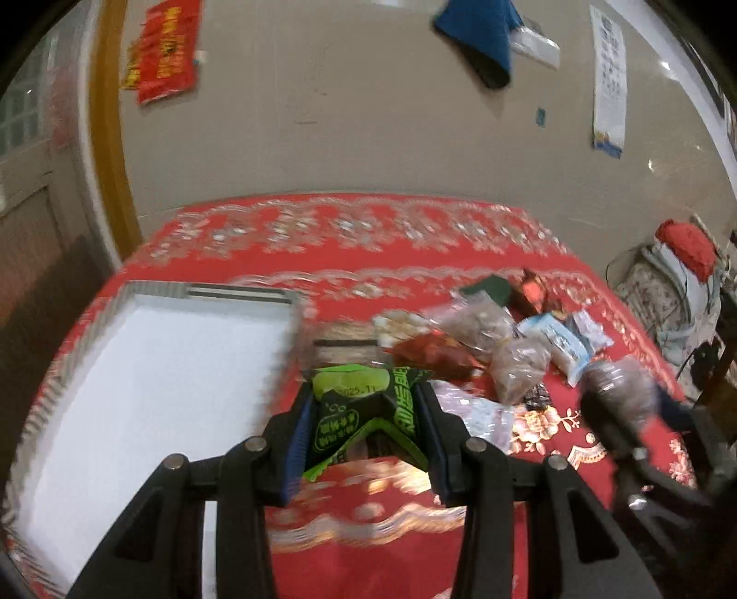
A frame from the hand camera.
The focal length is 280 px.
(1) Which is the closer of the two, the point at (370, 462) or the point at (372, 429)?
Solution: The point at (372, 429).
(2) Camera distance of the point at (348, 196) in millimetres? Roughly is fine.
Solution: 538 mm.
(3) Find the distance between the point at (441, 88) and the camera. Answer in millimetres. Roughly is fine.
Solution: 439 mm.
(4) Check which of the point at (471, 198) and the point at (435, 258) is farther from the camera.
Solution: The point at (471, 198).
(5) What distance is the point at (337, 222) from the camera at in millimetres? Roughly is fine.
Solution: 438 mm.
